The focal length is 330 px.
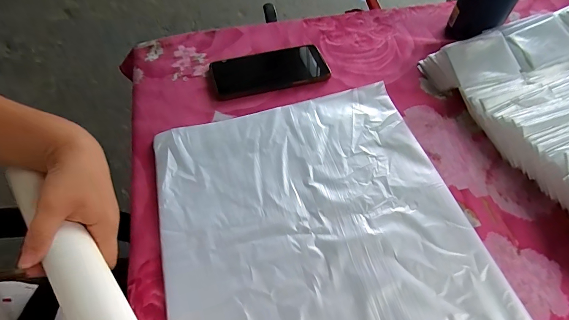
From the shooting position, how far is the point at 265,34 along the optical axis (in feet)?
1.77

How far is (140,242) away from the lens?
34.3cm

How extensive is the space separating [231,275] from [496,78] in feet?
1.34

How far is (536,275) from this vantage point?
320 mm

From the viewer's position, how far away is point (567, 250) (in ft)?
1.10

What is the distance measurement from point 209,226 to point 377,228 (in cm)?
17.2

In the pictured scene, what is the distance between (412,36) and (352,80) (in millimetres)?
143

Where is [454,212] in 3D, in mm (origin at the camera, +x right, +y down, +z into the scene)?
(180, 55, 351)

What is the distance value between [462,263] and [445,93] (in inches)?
9.54

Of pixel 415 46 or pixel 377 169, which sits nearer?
pixel 377 169

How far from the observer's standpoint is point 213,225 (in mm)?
347

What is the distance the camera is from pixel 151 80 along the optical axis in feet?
1.57

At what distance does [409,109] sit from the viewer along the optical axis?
1.443 ft

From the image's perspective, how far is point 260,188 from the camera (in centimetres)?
36.8

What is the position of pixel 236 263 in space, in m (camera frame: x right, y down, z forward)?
(-0.046, 0.099, 0.318)

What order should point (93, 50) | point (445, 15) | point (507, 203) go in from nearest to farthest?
point (507, 203), point (445, 15), point (93, 50)

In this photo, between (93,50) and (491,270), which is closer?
(491,270)

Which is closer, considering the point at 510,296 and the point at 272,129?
the point at 510,296

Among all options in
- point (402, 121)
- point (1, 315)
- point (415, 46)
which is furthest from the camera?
point (415, 46)

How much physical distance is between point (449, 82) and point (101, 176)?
43.3 cm

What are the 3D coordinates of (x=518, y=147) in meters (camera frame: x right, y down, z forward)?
(0.264, -0.014, 0.376)

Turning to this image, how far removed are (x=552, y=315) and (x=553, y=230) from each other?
0.09 meters

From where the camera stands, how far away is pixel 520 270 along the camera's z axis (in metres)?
0.32
